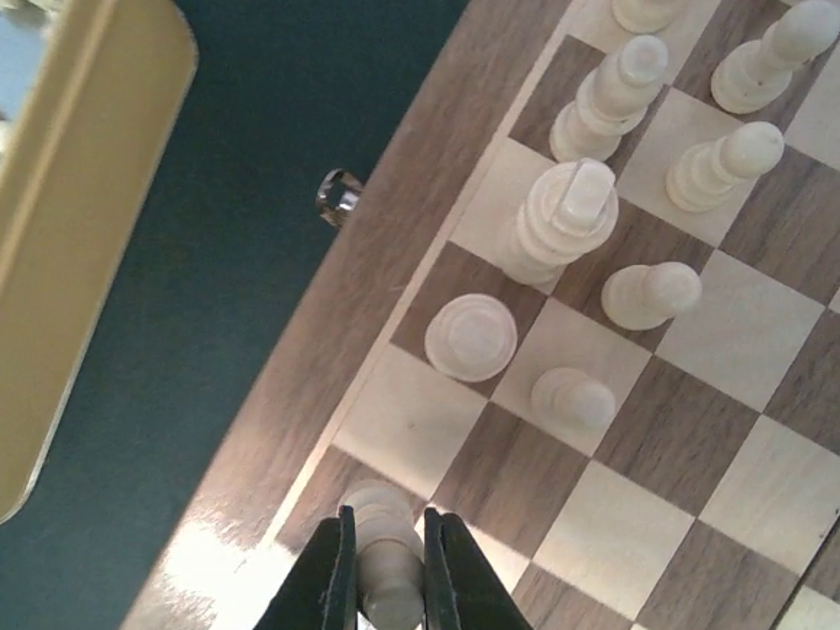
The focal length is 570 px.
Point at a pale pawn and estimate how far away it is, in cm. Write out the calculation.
Position in the image: (701, 180)
Edges: (668, 195), (782, 138)
Apparent span = √((782 - 668)² + (195 - 138)²) = 127 px
True span ≈ 2.8 cm
Distance = focal length × true span / apparent span = 570 × 2.8 / 127 = 12.6 cm
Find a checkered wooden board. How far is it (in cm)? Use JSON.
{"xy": [662, 542], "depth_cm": 14.1}
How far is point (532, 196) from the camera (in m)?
0.101
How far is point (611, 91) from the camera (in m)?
0.109
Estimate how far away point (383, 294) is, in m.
0.148
